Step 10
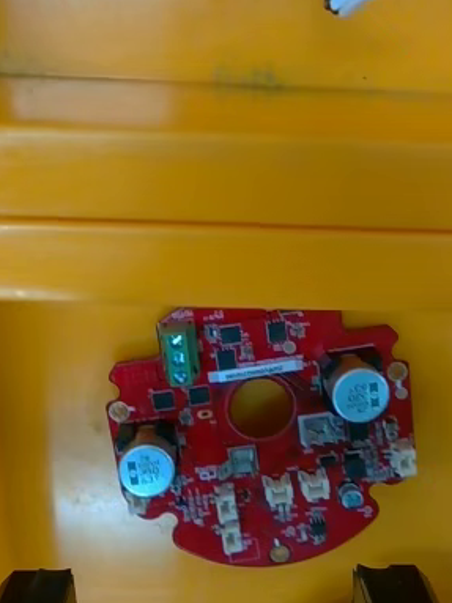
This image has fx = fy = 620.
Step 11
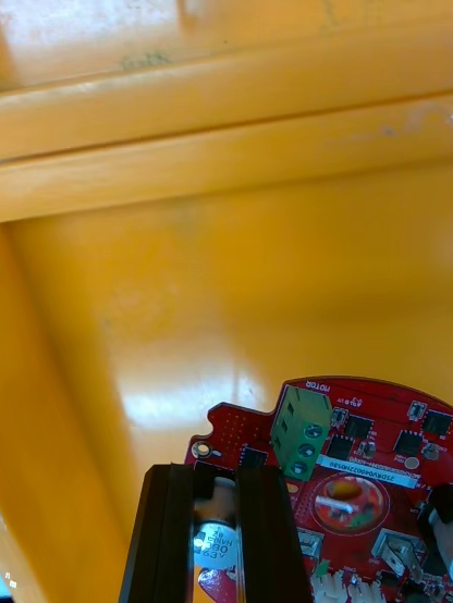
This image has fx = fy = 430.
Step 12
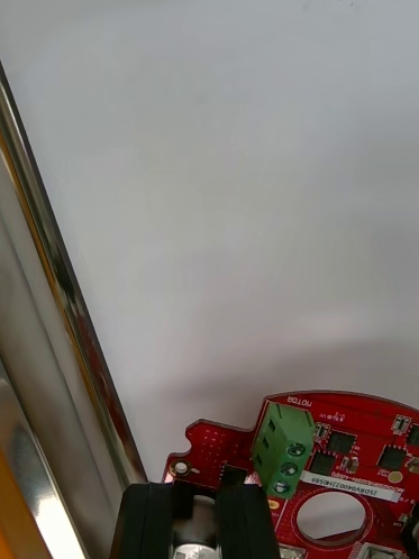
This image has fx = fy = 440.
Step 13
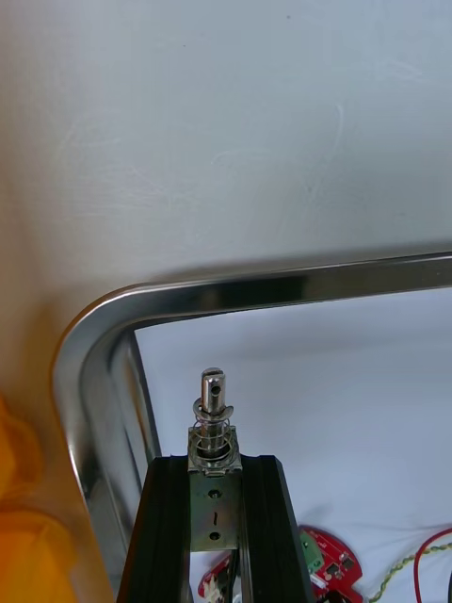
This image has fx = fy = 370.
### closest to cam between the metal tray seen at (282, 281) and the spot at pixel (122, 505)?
the metal tray seen at (282, 281)

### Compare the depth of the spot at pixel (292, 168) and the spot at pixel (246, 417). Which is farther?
the spot at pixel (246, 417)

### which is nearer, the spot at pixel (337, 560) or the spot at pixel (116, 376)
the spot at pixel (116, 376)

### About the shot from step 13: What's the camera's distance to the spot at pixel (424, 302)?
15.1 centimetres

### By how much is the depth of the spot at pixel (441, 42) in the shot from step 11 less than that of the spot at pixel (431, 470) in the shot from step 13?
9.0 centimetres

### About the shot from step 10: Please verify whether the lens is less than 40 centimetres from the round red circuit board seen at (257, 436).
yes

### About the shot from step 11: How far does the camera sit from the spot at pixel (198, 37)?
14.7 centimetres

